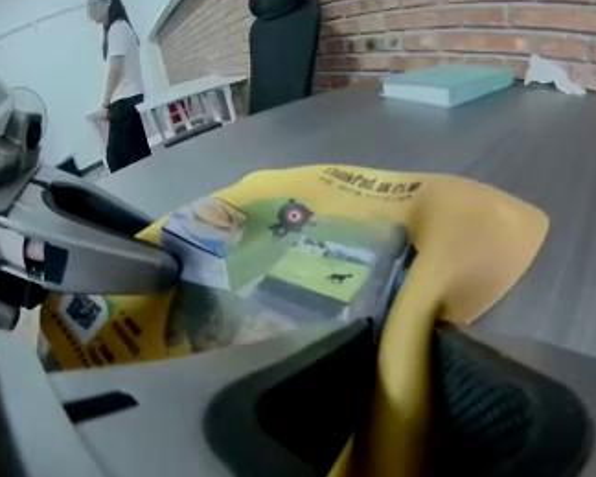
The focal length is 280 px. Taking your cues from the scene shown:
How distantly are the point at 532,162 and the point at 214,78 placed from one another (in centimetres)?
189.2

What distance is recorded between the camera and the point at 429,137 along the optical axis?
0.271 metres

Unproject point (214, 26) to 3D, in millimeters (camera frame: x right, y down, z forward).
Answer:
(-639, -1286, 1543)

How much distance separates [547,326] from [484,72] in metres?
0.508

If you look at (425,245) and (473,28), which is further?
(473,28)

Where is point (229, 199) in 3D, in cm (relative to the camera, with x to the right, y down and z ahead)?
(-6.2, -3.3, 25.7)

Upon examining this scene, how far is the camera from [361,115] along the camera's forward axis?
38.9cm

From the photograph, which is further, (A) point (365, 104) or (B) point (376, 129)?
(A) point (365, 104)

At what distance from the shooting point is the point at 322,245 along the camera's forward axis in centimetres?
18.1

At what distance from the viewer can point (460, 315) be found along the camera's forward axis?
114 mm

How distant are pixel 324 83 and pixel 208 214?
3.094 feet

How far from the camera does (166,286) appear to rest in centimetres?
18.0

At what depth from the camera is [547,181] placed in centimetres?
15.7

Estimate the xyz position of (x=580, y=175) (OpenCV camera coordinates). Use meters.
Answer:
(0.231, -0.044, 0.147)

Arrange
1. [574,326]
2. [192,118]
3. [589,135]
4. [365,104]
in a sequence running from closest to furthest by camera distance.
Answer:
[574,326]
[589,135]
[365,104]
[192,118]

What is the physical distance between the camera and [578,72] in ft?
0.919

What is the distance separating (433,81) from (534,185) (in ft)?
1.031

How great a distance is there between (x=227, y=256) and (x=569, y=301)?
0.668 feet

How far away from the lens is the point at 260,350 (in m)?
0.090

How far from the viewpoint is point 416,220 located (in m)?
0.157

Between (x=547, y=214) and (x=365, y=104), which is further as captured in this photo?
(x=365, y=104)

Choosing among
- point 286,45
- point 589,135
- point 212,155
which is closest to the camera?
point 589,135

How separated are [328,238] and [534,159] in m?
0.205
